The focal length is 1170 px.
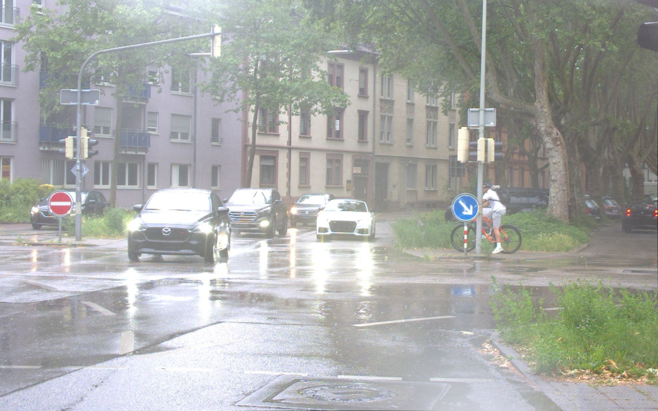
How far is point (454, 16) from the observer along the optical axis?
4668 centimetres

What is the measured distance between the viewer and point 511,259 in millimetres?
27397

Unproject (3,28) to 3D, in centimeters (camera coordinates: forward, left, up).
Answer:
(5566, 1532, 815)

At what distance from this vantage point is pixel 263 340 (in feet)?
36.3

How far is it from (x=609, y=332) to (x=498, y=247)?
1686 cm

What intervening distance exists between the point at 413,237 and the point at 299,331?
20.9m

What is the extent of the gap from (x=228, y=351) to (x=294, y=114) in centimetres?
6652

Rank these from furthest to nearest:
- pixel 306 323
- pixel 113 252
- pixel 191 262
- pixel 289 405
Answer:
pixel 113 252 > pixel 191 262 > pixel 306 323 > pixel 289 405

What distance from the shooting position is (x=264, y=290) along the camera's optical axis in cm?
1624

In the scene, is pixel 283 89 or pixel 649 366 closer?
pixel 649 366

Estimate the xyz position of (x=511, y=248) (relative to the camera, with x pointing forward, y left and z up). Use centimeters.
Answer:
(3010, -473, -120)

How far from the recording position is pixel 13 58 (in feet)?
185

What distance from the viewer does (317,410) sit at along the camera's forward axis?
804 centimetres

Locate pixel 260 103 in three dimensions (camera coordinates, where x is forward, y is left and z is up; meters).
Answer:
(69.48, 3.91, 5.73)

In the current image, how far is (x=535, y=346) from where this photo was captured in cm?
1077

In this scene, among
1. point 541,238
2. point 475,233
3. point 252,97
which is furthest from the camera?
point 252,97

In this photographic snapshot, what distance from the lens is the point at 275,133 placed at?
74.8 metres

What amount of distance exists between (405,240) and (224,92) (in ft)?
128

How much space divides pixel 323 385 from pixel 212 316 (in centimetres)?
405

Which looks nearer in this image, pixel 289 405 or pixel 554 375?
pixel 289 405

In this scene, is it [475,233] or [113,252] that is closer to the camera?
[475,233]

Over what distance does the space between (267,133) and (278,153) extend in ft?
5.95

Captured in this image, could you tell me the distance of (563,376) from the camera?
926cm
